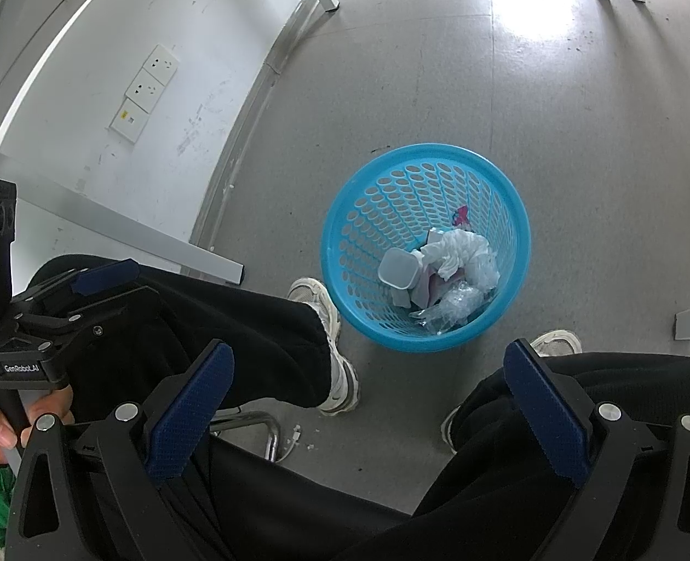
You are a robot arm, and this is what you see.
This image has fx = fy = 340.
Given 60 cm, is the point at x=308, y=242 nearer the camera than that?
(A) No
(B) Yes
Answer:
A
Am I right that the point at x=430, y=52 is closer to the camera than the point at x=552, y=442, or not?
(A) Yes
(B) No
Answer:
B
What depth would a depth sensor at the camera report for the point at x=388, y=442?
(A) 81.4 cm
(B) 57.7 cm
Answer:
B
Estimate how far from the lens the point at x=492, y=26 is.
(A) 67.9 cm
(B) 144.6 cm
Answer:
A
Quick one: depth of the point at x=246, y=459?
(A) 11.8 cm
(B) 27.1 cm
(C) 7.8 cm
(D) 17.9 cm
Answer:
B
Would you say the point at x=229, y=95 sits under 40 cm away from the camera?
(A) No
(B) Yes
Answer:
A
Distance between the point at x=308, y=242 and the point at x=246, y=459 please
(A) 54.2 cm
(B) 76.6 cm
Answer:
A
